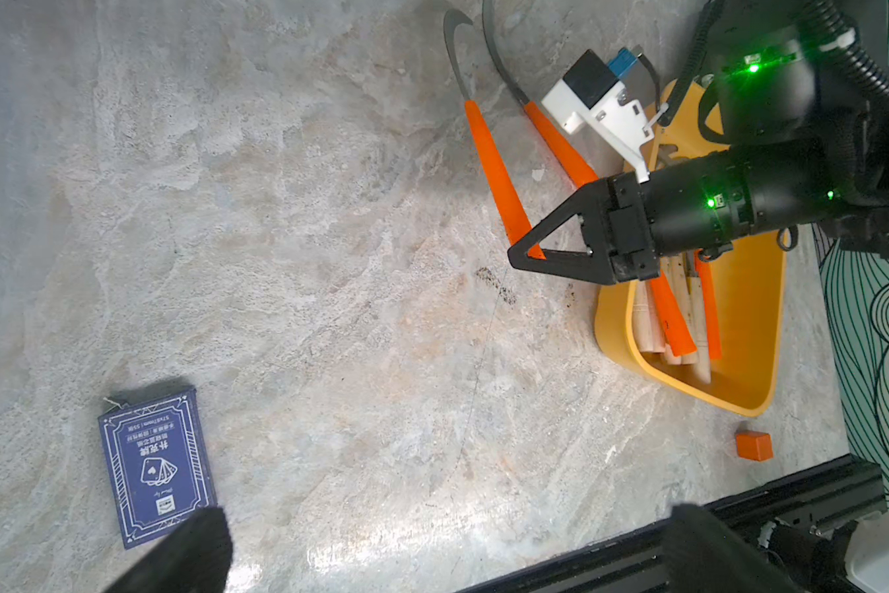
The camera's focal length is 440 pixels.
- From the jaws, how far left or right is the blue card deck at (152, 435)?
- 21.7 centimeters to the left.
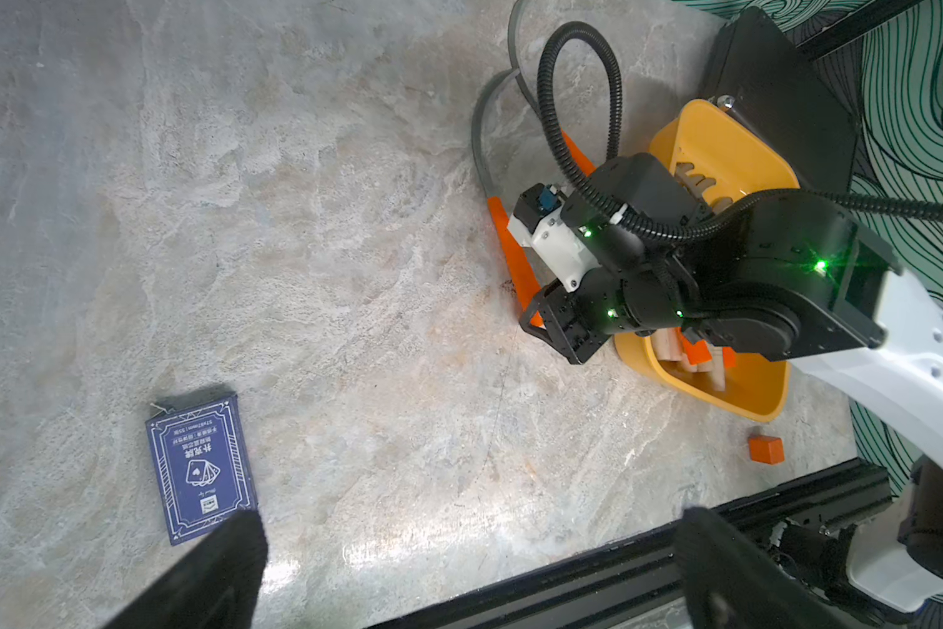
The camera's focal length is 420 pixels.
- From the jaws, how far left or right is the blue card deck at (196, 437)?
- 21.3 centimeters to the left.
